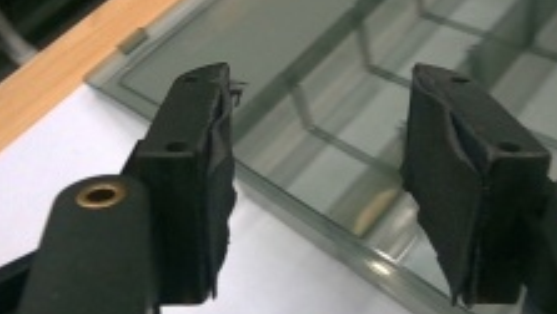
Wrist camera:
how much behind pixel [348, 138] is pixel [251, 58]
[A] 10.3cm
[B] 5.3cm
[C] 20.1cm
[B]
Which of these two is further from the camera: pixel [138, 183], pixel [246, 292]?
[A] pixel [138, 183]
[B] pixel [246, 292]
[B]
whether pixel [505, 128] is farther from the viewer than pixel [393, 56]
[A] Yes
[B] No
[B]
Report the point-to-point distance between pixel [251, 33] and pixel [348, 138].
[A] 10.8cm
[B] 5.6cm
[A]
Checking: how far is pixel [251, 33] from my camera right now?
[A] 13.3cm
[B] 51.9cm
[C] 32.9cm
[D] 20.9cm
[C]
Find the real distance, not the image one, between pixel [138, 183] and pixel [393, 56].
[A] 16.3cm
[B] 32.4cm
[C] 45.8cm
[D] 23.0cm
[D]
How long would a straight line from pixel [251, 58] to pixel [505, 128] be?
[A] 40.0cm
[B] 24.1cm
[B]
